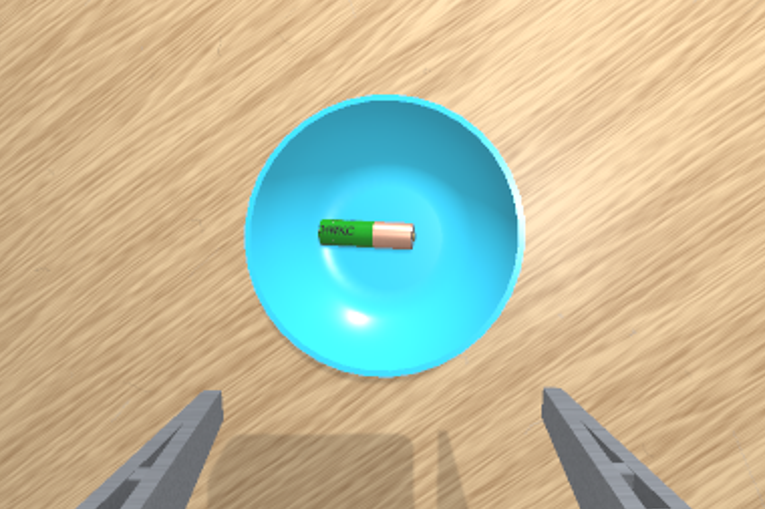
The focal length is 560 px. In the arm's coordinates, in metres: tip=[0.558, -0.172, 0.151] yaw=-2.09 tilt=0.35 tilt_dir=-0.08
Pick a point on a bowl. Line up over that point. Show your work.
Bowl: pixel (383, 286)
Spot straight below the gripper: (438, 325)
Error right in the picture: about -0.031 m
Error up in the picture: about 0.019 m
Picture right, in the arm's axes = (cos(yaw), sin(yaw)) = (cos(-2.09), sin(-2.09)) = (-0.496, -0.868)
Picture up, in the arm's axes = (-sin(yaw), cos(yaw)) = (0.868, -0.496)
Move = error right * picture right + error up * picture up = -0.031 * (-0.496, -0.868) + 0.019 * (0.868, -0.496) = (0.032, 0.017) m
Goal = tip + move = (0.558, -0.172) + (0.032, 0.017) = (0.590, -0.155) m
Length of the move = sqrt(0.032^2 + 0.017^2) = 0.036 m
Lined up before the move (within 0.02 m)? 0.036 >= 0.02, so no
